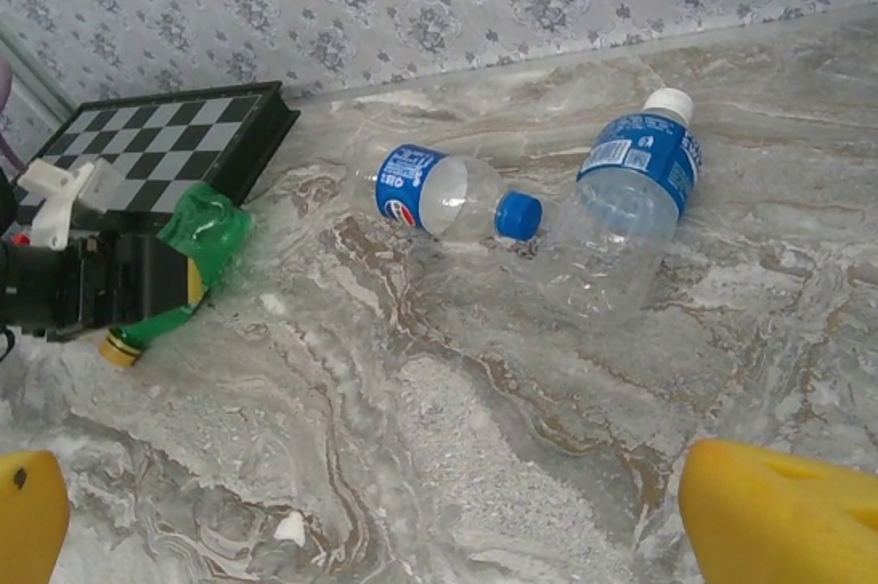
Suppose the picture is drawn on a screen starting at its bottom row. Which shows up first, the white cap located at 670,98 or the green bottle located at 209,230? The green bottle.
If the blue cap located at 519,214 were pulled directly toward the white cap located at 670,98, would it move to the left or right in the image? Right.
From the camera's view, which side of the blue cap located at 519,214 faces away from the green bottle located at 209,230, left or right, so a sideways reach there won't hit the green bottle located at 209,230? Right.
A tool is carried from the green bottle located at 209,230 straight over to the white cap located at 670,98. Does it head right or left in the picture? Right.
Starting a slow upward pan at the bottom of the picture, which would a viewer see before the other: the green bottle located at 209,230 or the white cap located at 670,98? The green bottle.
